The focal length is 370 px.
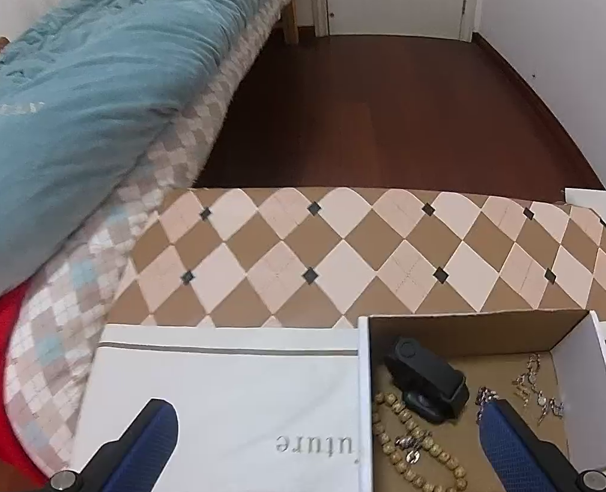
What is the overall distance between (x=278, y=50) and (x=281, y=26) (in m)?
0.226

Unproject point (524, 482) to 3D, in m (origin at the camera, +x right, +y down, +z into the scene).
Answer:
(0.056, 0.058, 0.067)

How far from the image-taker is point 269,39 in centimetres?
199.3

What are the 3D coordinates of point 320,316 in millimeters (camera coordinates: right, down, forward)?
(15, 60, 312)

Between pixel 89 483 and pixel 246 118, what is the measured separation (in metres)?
1.441

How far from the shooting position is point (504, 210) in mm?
369

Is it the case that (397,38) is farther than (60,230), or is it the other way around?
(397,38)

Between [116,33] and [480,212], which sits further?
[116,33]

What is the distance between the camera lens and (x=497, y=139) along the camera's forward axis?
1.203 meters

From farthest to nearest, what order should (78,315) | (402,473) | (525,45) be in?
1. (525,45)
2. (78,315)
3. (402,473)

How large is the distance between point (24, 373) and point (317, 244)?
321mm

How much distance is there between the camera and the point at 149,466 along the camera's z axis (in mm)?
83

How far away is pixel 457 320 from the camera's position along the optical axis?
8.88 inches

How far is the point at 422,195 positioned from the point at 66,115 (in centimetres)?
40.8

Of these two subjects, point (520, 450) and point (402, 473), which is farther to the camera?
point (402, 473)

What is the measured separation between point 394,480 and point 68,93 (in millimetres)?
505

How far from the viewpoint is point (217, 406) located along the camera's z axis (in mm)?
269

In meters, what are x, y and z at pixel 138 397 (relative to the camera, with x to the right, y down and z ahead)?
(-0.146, 0.126, 0.278)

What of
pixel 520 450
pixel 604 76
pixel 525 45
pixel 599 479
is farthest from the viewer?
pixel 525 45

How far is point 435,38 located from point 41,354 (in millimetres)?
2355

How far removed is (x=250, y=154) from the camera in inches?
48.07

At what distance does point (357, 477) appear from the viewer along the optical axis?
0.734 feet

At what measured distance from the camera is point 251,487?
22.6 centimetres
